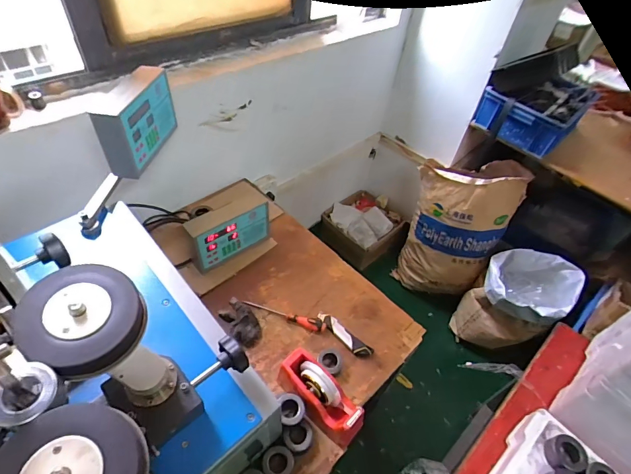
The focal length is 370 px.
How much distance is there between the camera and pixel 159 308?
70.2 cm

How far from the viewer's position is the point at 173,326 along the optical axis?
690mm

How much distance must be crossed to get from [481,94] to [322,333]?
41.27 inches

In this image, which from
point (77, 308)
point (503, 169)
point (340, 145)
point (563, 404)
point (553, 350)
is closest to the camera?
point (77, 308)

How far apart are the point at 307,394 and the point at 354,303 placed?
0.299 meters

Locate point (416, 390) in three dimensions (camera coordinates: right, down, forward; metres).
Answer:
(0.405, 0.617, 1.496)

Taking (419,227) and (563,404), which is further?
(419,227)

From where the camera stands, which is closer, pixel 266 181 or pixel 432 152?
pixel 266 181

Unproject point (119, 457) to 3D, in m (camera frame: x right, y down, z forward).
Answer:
(-0.198, 0.222, 0.376)

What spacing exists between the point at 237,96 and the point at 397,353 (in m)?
0.842

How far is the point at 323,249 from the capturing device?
3.660 feet

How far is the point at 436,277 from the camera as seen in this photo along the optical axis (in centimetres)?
169.7

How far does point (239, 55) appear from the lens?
3.529ft

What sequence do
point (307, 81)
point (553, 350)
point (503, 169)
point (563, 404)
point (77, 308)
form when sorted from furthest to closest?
point (503, 169) > point (307, 81) > point (553, 350) > point (563, 404) > point (77, 308)

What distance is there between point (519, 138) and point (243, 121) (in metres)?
0.982

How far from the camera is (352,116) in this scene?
4.981 feet

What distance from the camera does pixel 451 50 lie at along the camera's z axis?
1.421m

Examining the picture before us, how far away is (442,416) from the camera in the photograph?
145.2cm

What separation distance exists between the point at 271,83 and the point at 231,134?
210 millimetres

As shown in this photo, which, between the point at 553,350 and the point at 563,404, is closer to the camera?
the point at 563,404

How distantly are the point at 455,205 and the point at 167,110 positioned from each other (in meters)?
1.074

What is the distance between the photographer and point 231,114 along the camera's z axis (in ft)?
3.660

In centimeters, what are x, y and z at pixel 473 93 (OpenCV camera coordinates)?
(58.1, -52.8, 136.9)
